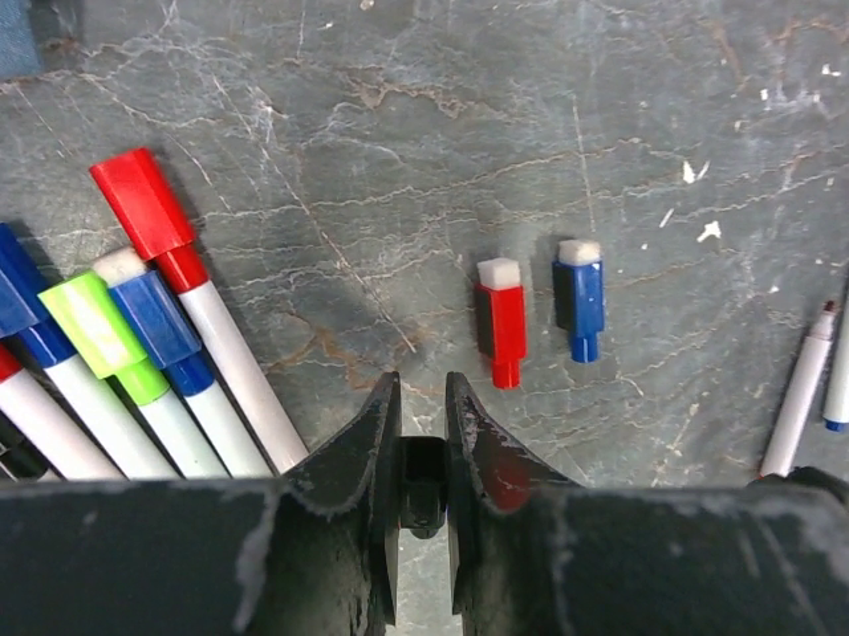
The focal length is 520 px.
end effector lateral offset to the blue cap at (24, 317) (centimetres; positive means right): -8.9
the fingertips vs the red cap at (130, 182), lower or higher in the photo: lower
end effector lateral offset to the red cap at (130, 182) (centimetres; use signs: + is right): -6.6
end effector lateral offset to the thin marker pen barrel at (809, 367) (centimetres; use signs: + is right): 16.6
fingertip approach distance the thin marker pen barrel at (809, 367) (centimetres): 4.3
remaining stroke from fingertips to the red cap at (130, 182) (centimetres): 1.7
